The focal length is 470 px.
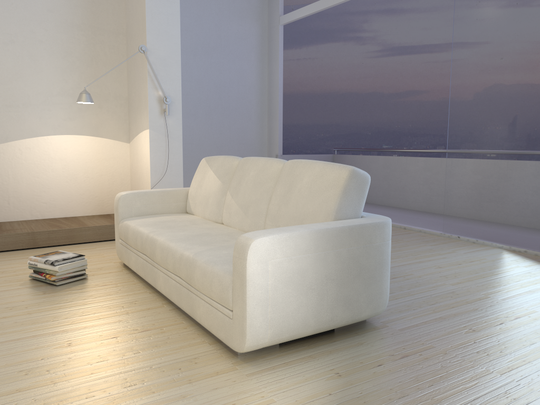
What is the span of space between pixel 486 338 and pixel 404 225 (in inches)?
121

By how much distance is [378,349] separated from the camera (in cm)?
218

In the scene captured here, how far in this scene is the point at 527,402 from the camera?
68.5 inches

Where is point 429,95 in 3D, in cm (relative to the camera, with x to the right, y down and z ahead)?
(332, -224, 974)

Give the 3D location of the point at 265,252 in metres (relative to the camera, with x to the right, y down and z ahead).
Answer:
(-0.02, 0.21, 1.97)

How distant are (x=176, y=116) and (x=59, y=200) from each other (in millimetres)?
1542

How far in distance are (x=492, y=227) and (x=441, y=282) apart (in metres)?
1.51

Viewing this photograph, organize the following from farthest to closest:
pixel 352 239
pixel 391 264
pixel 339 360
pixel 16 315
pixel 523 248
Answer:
pixel 523 248 > pixel 391 264 > pixel 16 315 > pixel 352 239 > pixel 339 360

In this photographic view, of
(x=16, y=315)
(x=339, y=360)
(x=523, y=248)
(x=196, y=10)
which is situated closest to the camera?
(x=339, y=360)

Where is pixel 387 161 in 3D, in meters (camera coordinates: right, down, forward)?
(1.75, -0.61, 6.94)

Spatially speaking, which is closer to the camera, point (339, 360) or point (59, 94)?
point (339, 360)

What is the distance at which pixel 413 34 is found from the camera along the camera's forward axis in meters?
9.70

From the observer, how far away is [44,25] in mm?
4686

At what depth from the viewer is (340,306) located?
7.33ft

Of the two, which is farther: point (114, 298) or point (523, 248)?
point (523, 248)

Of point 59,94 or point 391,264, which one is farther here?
point 59,94

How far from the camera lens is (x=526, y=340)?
229cm

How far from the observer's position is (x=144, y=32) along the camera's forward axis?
180 inches

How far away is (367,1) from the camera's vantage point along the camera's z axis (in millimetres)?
9894

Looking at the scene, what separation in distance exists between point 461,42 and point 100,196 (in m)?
4.06

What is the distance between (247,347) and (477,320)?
1.34 meters

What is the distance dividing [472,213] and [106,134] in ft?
12.8

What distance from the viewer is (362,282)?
2.30 m
